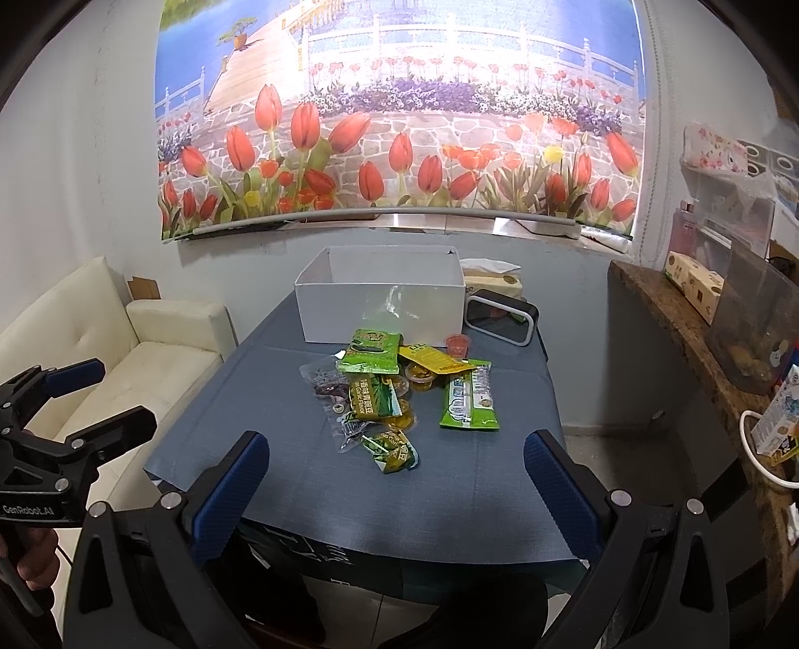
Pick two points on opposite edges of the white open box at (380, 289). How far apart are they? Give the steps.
Actual span ≈ 28.2 cm
Opposite edges: (294, 288), (465, 290)
Apparent span = √((465 − 294)² + (290 − 288)²) = 171 px
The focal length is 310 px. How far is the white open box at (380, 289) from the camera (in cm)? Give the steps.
Distance = focal length × actual span / apparent span = 310 × 28.2 / 171 = 51.1 cm
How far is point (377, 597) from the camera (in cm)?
62.9
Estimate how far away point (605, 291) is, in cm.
71.1
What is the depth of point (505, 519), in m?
0.285
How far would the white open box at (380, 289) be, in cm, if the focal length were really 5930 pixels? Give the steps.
Distance = focal length × actual span / apparent span = 5930 × 28.2 / 171 = 977.9 cm
